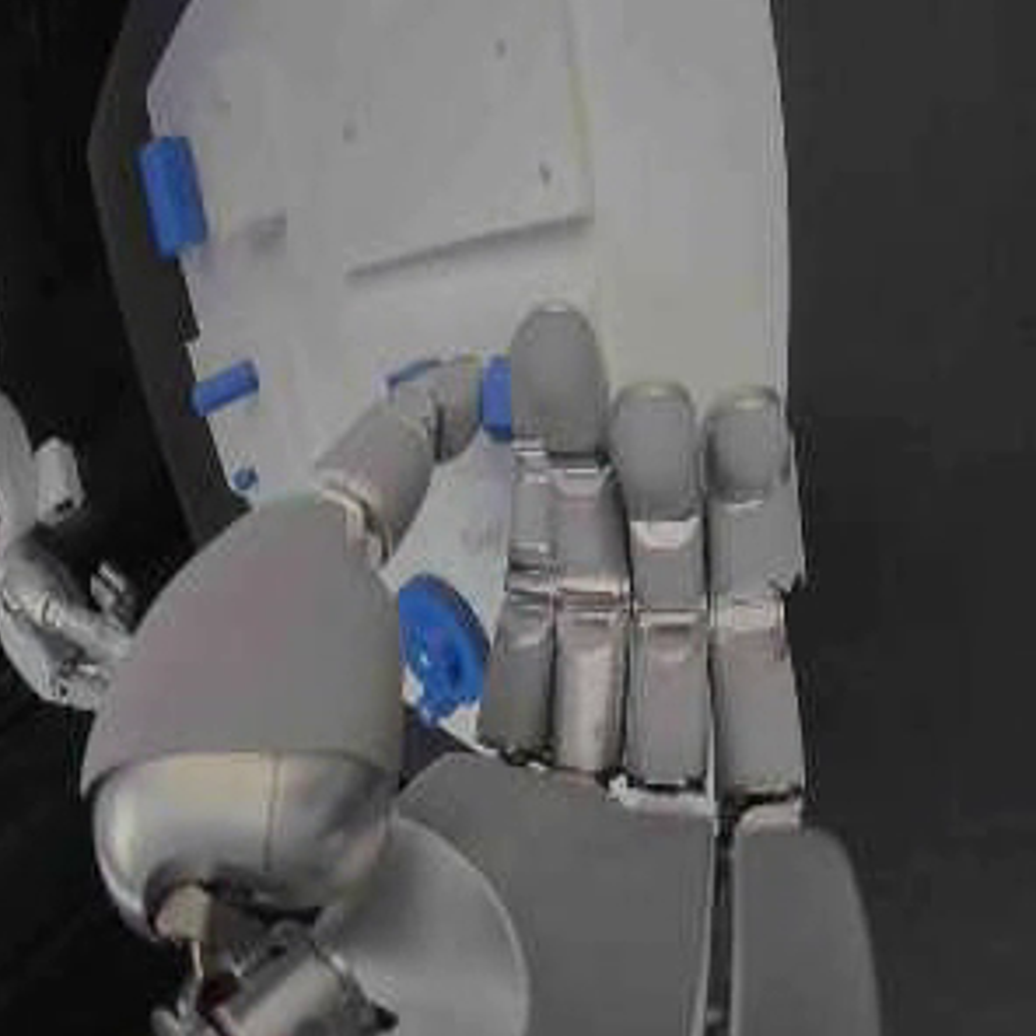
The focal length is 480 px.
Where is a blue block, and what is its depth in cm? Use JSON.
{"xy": [166, 169], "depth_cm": 23.5}
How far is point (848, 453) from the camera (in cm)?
9.8
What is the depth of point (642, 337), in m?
0.12
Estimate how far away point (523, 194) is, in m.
0.12
